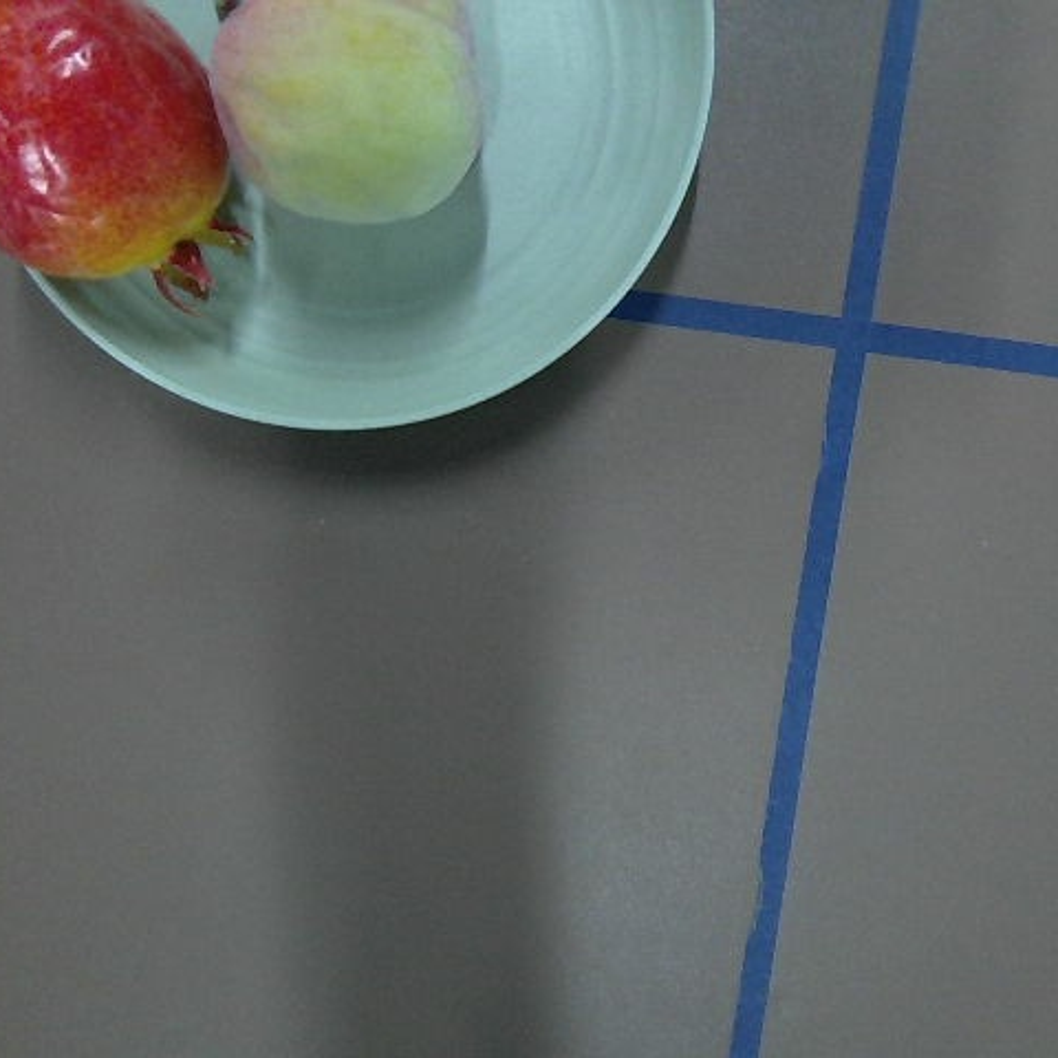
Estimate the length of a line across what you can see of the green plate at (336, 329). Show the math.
Real size ≈ 19.1 cm
Opposite edges: (177, 393), (712, 56)
Apparent size = √((712 − 177)² + (393 − 56)²) = 632 px
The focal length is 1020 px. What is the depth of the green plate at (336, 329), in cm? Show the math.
Depth = focal length × real size / apparent size = 1020 × 19.1 / 632 = 30.8 cm
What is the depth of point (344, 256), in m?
0.333
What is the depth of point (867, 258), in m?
0.337
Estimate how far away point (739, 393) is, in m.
0.341
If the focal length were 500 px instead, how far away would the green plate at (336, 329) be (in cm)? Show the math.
Depth = focal length × real size / apparent size = 500 × 19.1 / 632 = 15.1 cm
